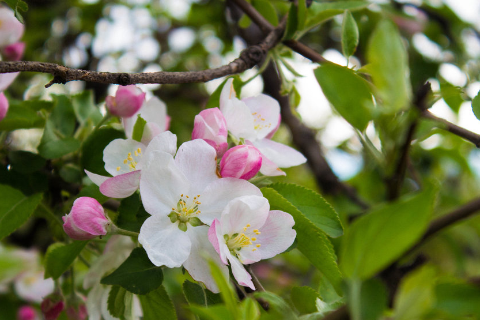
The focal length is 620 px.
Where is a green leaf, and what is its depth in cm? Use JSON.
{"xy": [308, 238], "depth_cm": 21.3}
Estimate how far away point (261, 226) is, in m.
0.209
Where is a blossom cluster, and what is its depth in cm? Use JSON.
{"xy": [196, 184], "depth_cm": 21.6}
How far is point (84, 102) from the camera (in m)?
0.293
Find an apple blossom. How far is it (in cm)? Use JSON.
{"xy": [185, 207], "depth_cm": 21.3}
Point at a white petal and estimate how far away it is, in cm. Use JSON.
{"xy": [204, 259], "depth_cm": 20.7}
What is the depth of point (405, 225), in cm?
15.0
